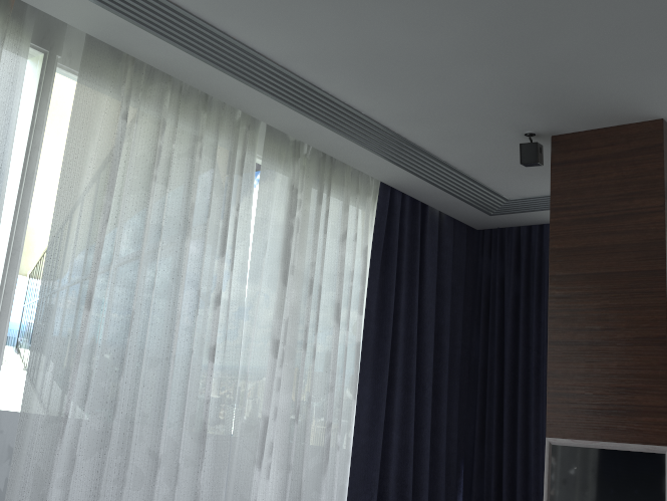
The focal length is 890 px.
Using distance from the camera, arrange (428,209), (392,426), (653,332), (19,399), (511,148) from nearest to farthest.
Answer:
(19,399), (653,332), (511,148), (392,426), (428,209)

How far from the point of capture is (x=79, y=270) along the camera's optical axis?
134 inches

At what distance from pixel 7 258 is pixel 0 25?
88 centimetres

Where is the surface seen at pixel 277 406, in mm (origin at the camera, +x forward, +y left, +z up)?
(4260, 270, -737)

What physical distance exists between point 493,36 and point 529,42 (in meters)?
0.13

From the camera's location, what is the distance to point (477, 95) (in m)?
3.75

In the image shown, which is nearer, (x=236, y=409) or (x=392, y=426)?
(x=236, y=409)

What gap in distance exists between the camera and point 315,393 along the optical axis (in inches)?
180

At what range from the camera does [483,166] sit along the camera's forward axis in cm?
462

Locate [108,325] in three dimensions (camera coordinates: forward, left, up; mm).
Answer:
(3542, 905, -303)

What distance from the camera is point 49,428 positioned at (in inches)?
128

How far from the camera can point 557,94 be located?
3676 mm

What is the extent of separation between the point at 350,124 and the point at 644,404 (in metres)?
1.74

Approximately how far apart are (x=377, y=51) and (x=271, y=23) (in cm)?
44

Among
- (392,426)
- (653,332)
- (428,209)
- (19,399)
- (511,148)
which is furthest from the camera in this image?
(428,209)

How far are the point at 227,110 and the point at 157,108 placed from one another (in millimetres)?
466

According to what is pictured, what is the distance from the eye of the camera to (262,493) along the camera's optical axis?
13.6 feet

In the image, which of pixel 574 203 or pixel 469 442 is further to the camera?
pixel 469 442

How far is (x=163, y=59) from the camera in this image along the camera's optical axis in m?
3.62

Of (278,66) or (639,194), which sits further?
(639,194)

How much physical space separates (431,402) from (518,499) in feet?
2.36

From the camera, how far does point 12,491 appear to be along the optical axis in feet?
10.3

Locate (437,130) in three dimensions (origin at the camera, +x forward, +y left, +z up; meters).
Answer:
(4.17, -0.49, 0.57)
